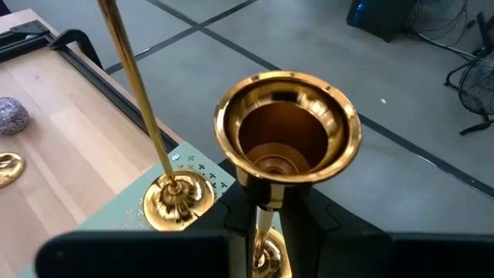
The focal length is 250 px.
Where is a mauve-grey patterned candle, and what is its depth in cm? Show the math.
Position in the image: (14, 115)
Edge pixels: (14, 98), (14, 133)
Size in pixels = 133 - 98 = 35 px
Real size: about 5.9 cm
Depth = focal length * real size / size in pixels = 250 * 5.9 / 35 = 42.1 cm
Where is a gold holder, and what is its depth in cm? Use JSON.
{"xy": [12, 162], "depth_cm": 39.4}
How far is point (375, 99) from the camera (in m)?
1.811
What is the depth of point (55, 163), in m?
0.406
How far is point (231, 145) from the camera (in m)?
0.067
